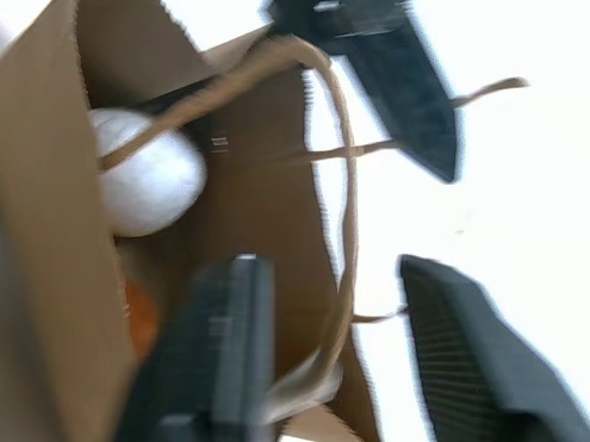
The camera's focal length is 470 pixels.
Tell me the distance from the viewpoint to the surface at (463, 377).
7 cm

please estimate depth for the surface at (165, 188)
19 cm

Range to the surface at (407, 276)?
9 cm

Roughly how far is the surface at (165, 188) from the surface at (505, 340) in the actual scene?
15 cm

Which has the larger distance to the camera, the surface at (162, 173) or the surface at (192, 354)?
the surface at (162, 173)

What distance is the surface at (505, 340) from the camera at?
7 cm

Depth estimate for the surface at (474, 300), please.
7 cm

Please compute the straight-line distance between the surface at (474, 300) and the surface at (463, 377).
1 cm

